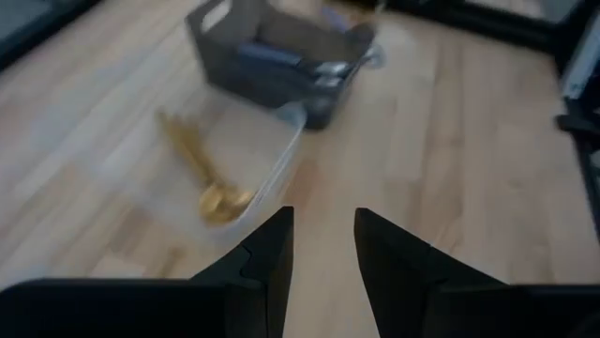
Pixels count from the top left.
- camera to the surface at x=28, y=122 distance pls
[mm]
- The depth is 326 millimetres.
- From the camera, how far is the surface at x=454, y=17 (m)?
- About 0.527 metres.
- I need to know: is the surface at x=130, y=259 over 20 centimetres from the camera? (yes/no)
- Yes
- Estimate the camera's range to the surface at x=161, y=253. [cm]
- The surface at x=161, y=253 sits about 26.6 centimetres away.
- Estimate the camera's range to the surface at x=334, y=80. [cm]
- It's about 39.5 centimetres away.
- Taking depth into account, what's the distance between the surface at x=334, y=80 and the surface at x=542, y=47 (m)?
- Best guess: 0.405 metres.
